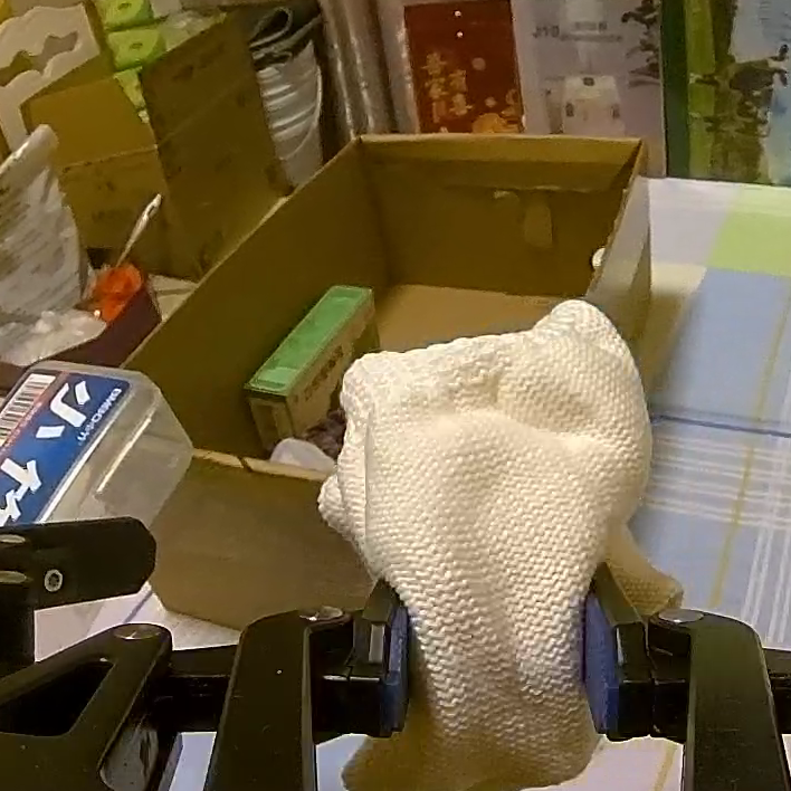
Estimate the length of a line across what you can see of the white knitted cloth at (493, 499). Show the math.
Real size ≈ 7.6 cm
Endpoints: (479, 338), (520, 787)
Apparent size = √((520 − 479)² + (787 − 338)²) = 451 px
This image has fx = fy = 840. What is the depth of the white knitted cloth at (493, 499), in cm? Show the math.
Distance from the camera = focal length × real size ÷ apparent size = 840 × 7.6 ÷ 451 = 14.2 cm
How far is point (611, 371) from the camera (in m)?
0.146
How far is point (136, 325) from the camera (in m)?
1.169
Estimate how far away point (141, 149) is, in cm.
122.1
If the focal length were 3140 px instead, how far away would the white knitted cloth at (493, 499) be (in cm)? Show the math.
Distance from the camera = focal length × real size ÷ apparent size = 3140 × 7.6 ÷ 451 = 52.9 cm
